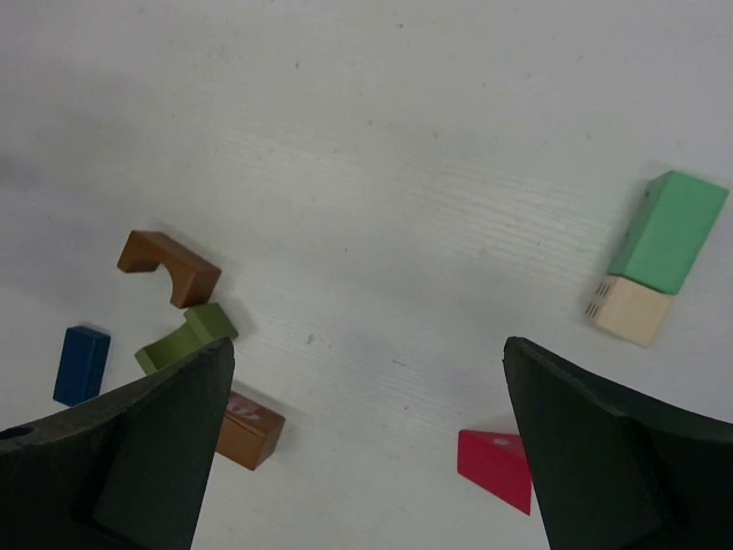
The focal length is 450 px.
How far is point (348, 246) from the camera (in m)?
0.298
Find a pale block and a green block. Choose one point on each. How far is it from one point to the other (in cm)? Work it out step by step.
Pale block: at (627, 309), depth: about 23.5 cm
Green block: at (670, 228), depth: about 22.8 cm
Gap in the image plane: about 4.6 cm
Depth gap = 23.5 - 22.8 = 0.7 cm
Straight-line distance = sqrt(gap in the image plane^2 + depth gap^2) = sqrt(4.6^2 + 0.7^2) = 4.7 cm
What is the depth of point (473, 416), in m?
0.285
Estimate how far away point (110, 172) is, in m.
0.336
